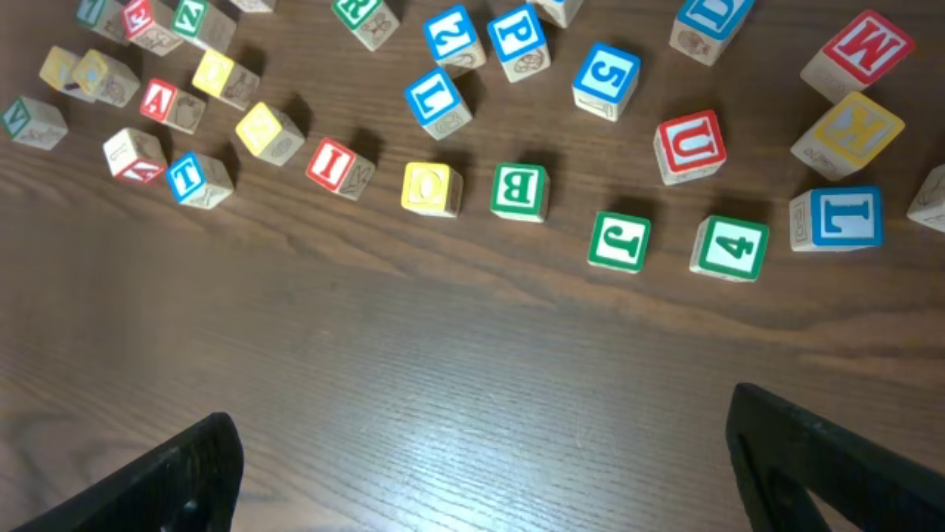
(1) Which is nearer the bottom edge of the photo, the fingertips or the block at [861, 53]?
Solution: The fingertips
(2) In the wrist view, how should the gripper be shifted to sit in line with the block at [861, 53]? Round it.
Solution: Right by 8 in, up by 3 in
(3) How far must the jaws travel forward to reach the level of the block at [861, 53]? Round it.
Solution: 8 in
